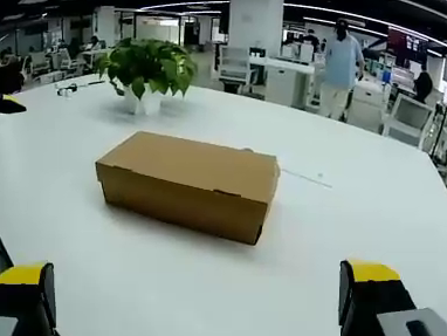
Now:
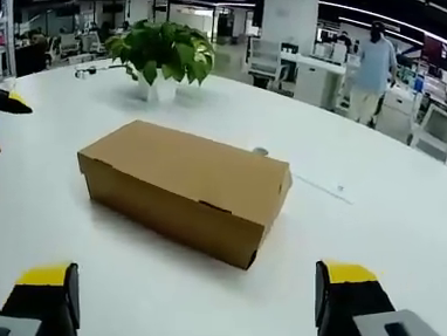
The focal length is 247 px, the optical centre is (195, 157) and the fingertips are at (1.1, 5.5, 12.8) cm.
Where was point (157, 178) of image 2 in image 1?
[172, 176]
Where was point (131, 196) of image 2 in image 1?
[146, 195]
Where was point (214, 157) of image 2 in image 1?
[215, 156]
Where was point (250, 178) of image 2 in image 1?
[248, 169]
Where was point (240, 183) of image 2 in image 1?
[241, 174]
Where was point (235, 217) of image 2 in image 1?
[244, 199]
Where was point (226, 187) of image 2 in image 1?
[230, 178]
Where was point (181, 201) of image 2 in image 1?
[195, 193]
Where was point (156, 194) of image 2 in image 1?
[169, 191]
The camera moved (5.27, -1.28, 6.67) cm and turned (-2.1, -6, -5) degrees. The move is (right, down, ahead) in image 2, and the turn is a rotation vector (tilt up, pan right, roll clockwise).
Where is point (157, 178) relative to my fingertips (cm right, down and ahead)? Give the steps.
In image 1: (172, 176)
Lens distortion: small
Corrected for the turn = (172, 176) rotated by (2.1, 6, 5) degrees = (197, 166)
Disparity in x = 197 - 157 = 40 px
Pixels from centre = 197 - 195 = 2 px
Depth = (focal length * move right - pixels from centre * move ahead) / disparity = (247 * 5.27 - 2 * 6.67) / 40 = (1301.69 - 13.34) / 40 = 1288.35 / 40 = 32.2 cm
Right of the camera = (x - centre x) * depth / focal length = (157 - 195) * 32.2 / 247 = -5.0 cm
Down from the camera = (y - centre y) * depth / focal length = (178 - 157) * 32.2 / 247 = 2.7 cm
Offset = (right, down, depth) - fingertips = (-5.0, 2.7, 32.2) - (1.1, 5.5, 12.8) = (-6.1, -2.8, 19.4) cm
Between the fingers? no
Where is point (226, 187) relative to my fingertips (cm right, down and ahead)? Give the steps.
In image 1: (230, 178)
Lens distortion: small
Corrected for the turn = (230, 178) rotated by (2.1, 6, 5) degrees = (255, 173)
Disparity in x = 255 - 226 = 29 px
Pixels from centre = 255 - 195 = 60 px
Depth = (focal length * move right - pixels from centre * move ahead) / disparity = (247 * 5.27 - 60 * 6.67) / 29 = (1301.69 - 400.2) / 29 = 901.49 / 29 = 31.1 cm
Right of the camera = (x - centre x) * depth / focal length = (226 - 195) * 31.1 / 247 = 3.9 cm
Down from the camera = (y - centre y) * depth / focal length = (187 - 157) * 31.1 / 247 = 3.8 cm
Offset = (right, down, depth) - fingertips = (3.9, 3.8, 31.1) - (1.1, 5.5, 12.8) = (2.8, -1.7, 18.3) cm
Between the fingers? no
